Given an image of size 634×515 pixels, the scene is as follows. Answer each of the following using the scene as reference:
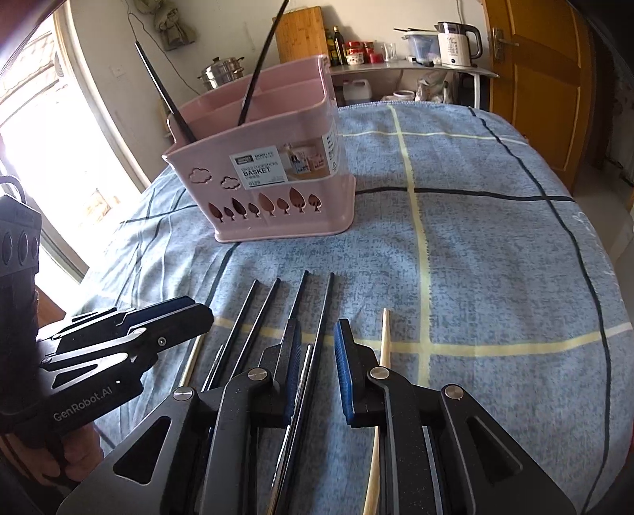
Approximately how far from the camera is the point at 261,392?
72mm

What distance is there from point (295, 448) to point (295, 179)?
0.591 feet

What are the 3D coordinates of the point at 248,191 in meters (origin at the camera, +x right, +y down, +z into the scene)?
(-0.055, -0.062, 0.189)

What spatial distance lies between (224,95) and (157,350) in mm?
239

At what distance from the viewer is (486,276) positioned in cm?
14.1

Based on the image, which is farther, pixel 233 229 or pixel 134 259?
pixel 134 259

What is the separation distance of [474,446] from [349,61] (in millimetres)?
1508

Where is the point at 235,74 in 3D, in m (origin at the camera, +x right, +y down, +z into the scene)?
(-0.458, -1.090, 1.013)

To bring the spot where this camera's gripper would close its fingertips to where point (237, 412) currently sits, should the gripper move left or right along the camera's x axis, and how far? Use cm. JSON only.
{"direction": "left", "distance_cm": 2.3}

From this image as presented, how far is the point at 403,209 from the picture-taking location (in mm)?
203

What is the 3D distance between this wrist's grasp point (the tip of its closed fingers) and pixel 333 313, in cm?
3.2

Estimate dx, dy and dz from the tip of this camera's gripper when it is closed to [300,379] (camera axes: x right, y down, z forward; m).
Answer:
(-0.010, 0.032, 0.008)

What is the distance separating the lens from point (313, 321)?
6.27 inches

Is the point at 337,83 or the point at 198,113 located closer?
the point at 198,113

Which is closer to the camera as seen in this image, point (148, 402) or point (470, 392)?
point (470, 392)

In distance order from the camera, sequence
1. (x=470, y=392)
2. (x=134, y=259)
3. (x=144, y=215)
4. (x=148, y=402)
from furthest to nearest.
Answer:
(x=144, y=215)
(x=134, y=259)
(x=148, y=402)
(x=470, y=392)

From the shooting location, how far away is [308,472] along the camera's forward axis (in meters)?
0.10

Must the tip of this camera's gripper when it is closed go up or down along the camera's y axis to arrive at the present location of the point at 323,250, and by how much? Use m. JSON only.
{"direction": "up", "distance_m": 0.049}

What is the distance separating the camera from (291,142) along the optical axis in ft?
0.49

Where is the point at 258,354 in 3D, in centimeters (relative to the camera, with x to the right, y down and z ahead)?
(-3.9, 6.0, 15.4)

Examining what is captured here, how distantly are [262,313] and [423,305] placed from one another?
11.2 centimetres

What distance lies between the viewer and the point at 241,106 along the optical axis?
16.5 cm

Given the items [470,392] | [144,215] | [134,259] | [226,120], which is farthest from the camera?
[144,215]

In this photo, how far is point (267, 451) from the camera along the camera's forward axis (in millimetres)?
111

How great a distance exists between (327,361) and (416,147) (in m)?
0.27

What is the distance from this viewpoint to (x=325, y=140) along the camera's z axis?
0.490 ft

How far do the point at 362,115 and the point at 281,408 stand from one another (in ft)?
1.47
